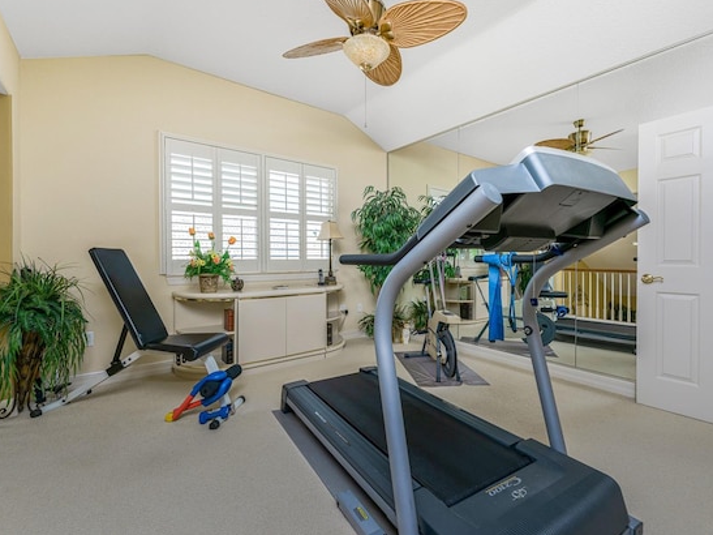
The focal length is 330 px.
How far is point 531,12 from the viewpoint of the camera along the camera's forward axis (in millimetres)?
2454

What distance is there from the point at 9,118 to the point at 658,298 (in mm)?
4957

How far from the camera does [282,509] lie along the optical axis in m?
1.47

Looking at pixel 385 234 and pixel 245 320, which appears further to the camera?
pixel 385 234

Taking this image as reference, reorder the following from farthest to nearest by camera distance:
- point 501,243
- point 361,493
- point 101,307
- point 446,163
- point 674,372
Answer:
1. point 446,163
2. point 101,307
3. point 674,372
4. point 361,493
5. point 501,243

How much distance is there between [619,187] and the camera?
39.8 inches

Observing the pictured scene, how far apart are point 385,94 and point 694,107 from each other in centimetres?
278

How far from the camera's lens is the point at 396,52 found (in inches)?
91.2

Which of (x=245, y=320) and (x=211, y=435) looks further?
(x=245, y=320)

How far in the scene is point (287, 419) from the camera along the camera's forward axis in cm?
231

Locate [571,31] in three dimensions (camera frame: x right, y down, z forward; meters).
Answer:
(1.65, -1.80, 2.43)

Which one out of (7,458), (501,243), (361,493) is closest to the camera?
(501,243)

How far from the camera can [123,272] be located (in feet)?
9.08

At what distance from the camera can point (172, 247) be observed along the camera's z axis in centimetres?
336

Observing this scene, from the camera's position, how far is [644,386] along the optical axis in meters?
2.39

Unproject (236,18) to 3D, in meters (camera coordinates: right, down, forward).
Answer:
(-0.96, -2.00, 2.68)

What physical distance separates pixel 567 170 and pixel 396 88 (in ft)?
10.9

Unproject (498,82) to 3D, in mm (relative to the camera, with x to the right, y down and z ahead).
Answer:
(1362, -1760, 3067)

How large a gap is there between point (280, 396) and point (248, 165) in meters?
2.52

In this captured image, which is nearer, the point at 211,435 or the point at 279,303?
the point at 211,435

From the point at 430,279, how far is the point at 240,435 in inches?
100.0

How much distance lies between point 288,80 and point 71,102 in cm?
194

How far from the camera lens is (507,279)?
3468 mm
